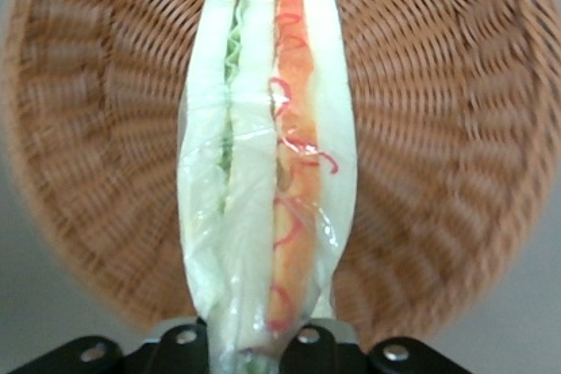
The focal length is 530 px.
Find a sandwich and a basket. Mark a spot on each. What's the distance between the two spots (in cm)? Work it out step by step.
Sandwich: pixel (261, 188), depth ≈ 13.9 cm
Basket: pixel (435, 0), depth ≈ 29.1 cm
Offset in the image plane ≈ 12.1 cm
Depth offset = 29.1 - 13.9 = 15.2 cm
Total distance = sqrt(offset in the image plane^2 + depth offset^2) = sqrt(12.1^2 + 15.2^2) = 19.4 cm
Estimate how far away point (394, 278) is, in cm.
29.1
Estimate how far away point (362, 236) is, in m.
0.309
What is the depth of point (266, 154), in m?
0.143
